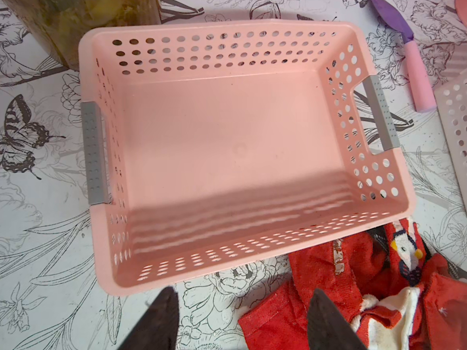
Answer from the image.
Q: Tell me how wide the pink basket is.
A: about 292 mm
